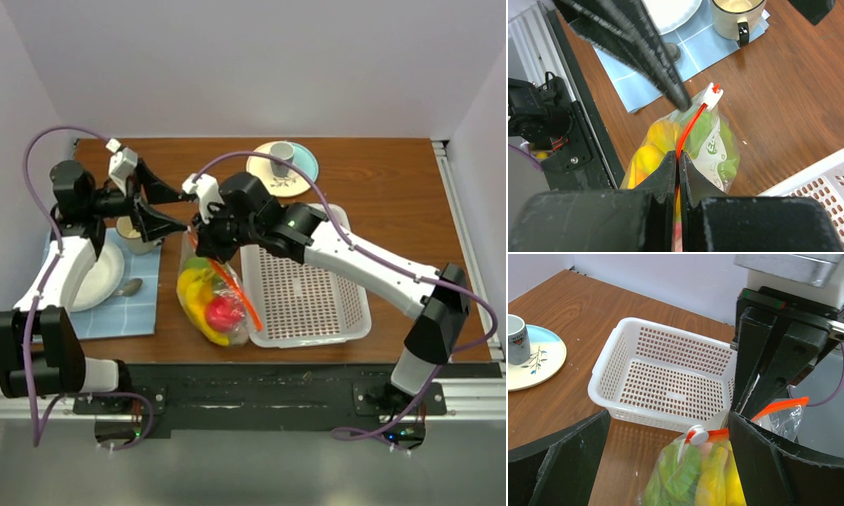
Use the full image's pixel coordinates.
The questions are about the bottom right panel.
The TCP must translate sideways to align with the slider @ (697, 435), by 22 mm right.
